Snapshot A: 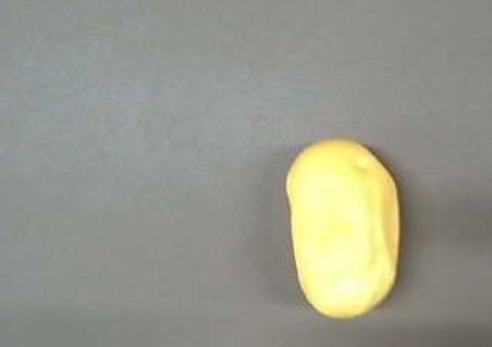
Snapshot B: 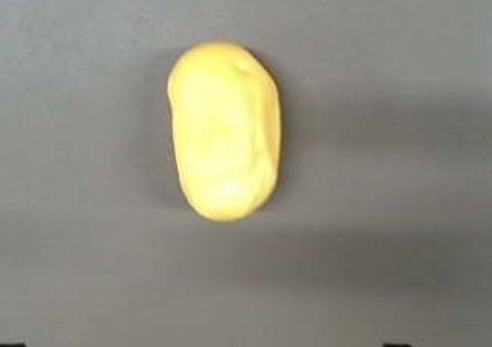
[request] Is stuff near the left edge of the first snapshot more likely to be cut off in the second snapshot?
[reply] Yes.
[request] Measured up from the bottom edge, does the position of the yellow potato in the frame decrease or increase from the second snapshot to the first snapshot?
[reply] Decrease.
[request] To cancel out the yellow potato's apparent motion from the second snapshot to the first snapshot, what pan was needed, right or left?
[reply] Right.
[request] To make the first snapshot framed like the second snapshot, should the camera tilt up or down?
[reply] Down.
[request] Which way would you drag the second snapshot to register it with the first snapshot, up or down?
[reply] Down.
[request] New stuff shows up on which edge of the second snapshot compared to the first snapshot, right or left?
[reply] Right.
